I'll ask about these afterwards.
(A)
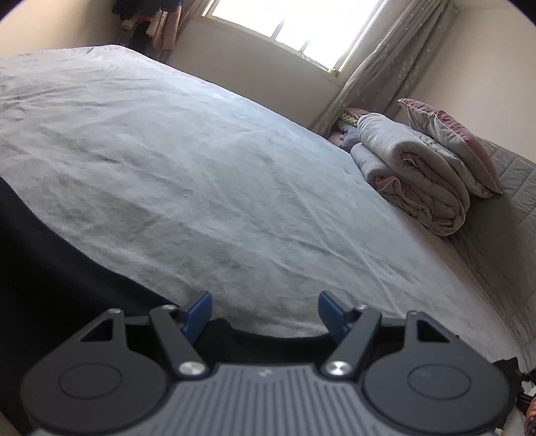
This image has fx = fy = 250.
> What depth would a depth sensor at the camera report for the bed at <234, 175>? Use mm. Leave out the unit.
328
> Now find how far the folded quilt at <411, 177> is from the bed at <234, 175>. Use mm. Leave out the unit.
731
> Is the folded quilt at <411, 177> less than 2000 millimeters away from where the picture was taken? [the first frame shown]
yes
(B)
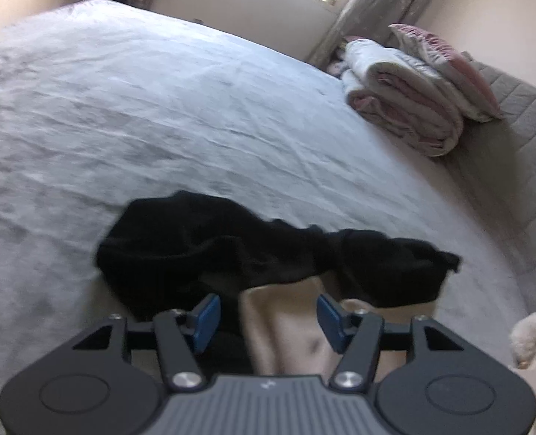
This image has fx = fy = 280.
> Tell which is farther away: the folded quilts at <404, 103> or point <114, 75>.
folded quilts at <404, 103>
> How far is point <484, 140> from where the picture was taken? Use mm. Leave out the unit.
858
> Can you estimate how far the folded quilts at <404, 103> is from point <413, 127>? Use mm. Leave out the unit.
105
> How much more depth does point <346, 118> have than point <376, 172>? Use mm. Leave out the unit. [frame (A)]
912
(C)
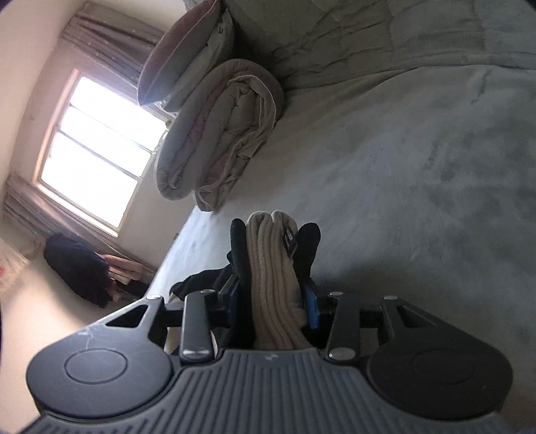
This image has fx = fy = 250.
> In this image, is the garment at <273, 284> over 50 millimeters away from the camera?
yes
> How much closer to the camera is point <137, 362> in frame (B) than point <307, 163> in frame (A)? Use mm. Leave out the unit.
429
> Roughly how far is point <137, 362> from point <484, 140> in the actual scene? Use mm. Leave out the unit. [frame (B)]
1283
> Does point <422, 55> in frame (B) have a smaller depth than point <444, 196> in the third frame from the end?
no
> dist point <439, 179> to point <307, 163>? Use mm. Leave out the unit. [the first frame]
596
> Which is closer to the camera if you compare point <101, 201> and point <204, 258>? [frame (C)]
point <204, 258>
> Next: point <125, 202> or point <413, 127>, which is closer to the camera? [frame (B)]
point <125, 202>
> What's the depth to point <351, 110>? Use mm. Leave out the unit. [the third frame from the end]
1727
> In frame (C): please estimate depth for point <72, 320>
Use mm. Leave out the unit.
1687
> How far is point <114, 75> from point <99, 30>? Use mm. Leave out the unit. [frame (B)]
436
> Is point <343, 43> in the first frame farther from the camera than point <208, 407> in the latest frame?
yes
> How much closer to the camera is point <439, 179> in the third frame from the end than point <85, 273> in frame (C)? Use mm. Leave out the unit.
1128
